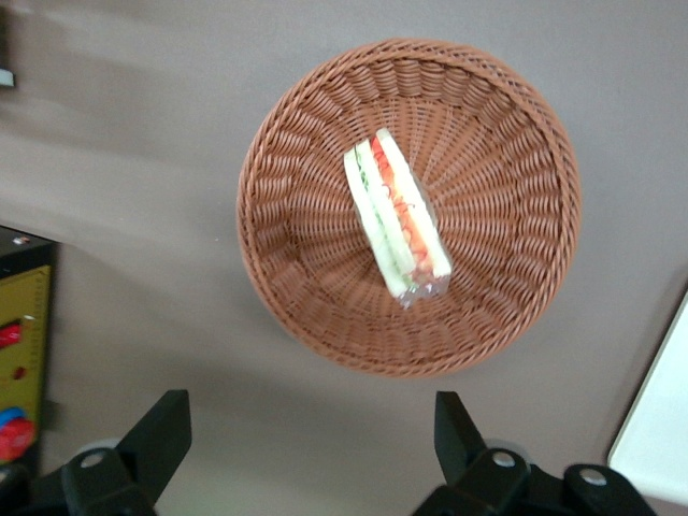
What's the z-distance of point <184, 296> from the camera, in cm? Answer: 45.4
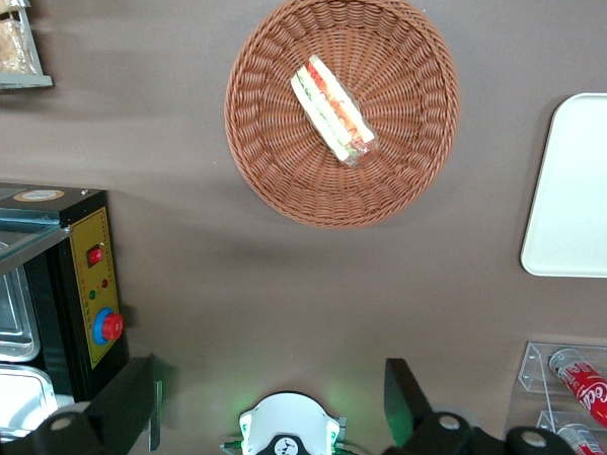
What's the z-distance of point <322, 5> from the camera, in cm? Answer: 46.3
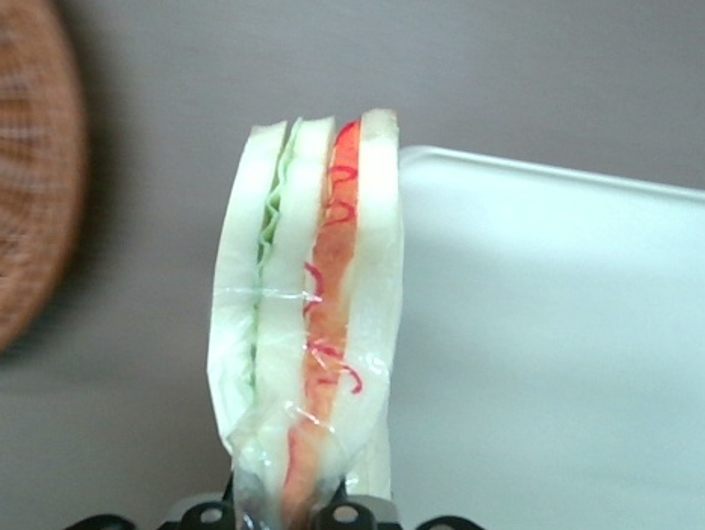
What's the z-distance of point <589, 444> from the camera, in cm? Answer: 35.9
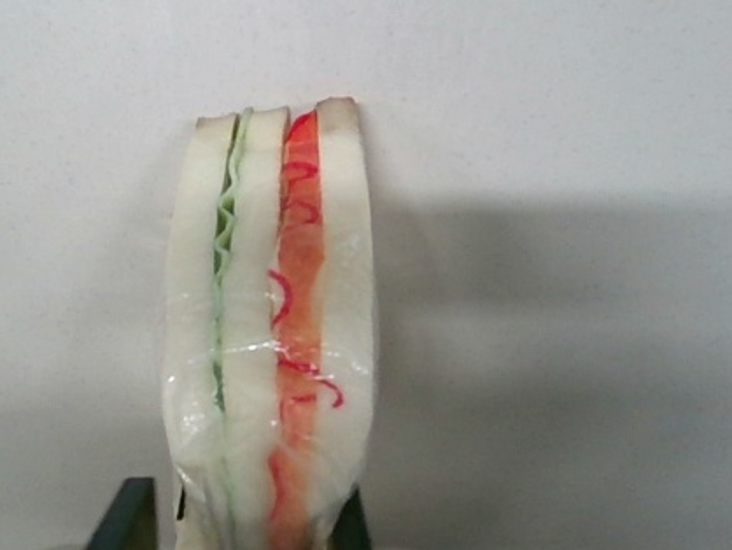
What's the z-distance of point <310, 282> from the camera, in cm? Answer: 14.8
